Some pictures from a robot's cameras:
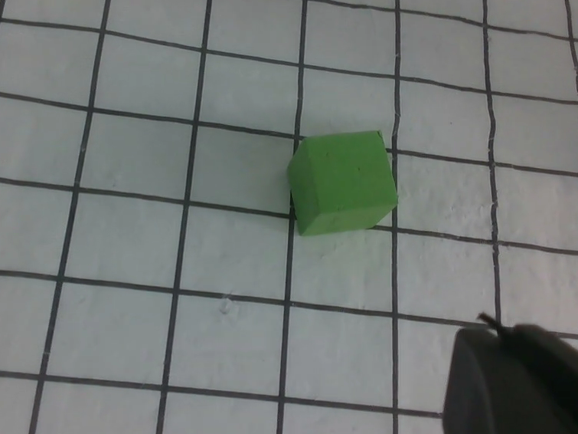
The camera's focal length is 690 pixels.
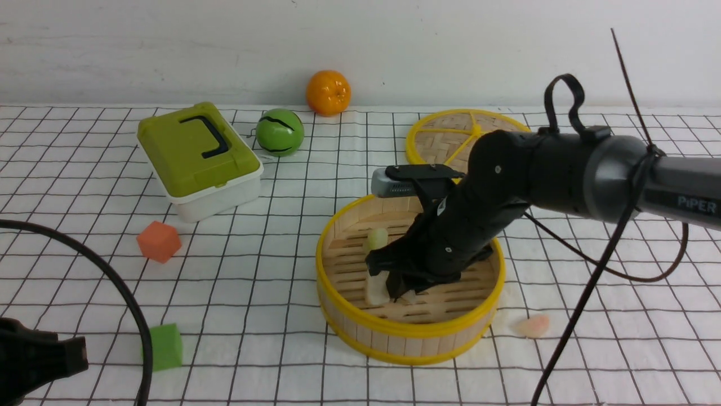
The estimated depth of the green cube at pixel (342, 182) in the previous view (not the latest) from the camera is 281 mm.
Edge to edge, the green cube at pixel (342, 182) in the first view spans 45 mm.
